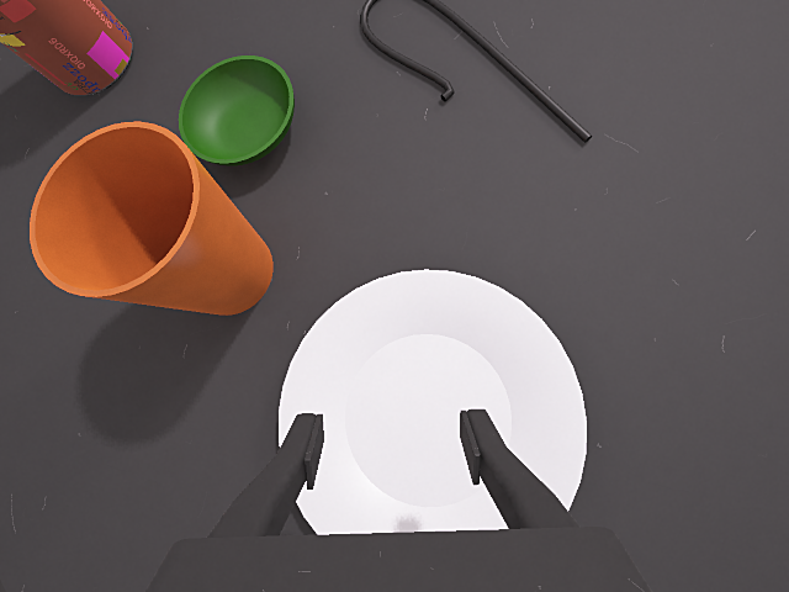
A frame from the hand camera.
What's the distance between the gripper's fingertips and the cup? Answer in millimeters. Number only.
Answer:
199
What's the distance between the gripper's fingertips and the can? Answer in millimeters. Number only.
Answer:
363
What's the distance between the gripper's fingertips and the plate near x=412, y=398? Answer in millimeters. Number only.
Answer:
91
